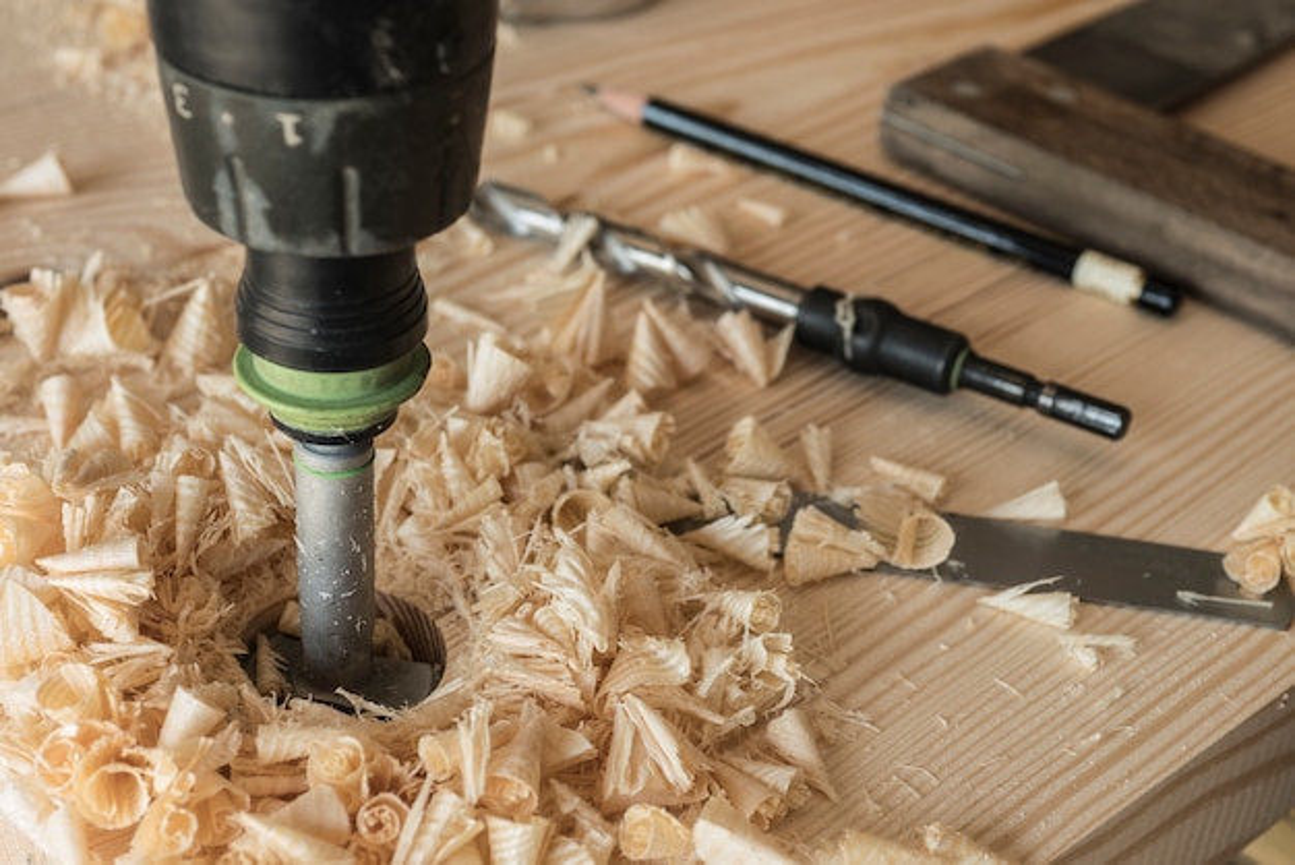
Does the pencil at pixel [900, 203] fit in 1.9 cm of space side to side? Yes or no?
Yes

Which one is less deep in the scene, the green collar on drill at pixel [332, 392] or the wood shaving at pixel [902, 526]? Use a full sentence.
Depth-wise, of the green collar on drill at pixel [332, 392] and the wood shaving at pixel [902, 526], the nearer is the green collar on drill.

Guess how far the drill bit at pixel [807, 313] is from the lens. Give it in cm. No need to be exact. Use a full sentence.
From the lens, the drill bit at pixel [807, 313] is about 56 cm away.

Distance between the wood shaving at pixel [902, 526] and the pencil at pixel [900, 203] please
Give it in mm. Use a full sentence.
The Euclidean distance from the wood shaving at pixel [902, 526] to the pencil at pixel [900, 203] measures 131 mm.

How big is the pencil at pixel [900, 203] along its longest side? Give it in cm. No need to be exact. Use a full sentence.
The longest measurement of the pencil at pixel [900, 203] is around 16 cm.

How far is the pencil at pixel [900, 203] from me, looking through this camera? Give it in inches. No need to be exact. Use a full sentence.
From the viewpoint of this photo, the pencil at pixel [900, 203] is 24 in away.

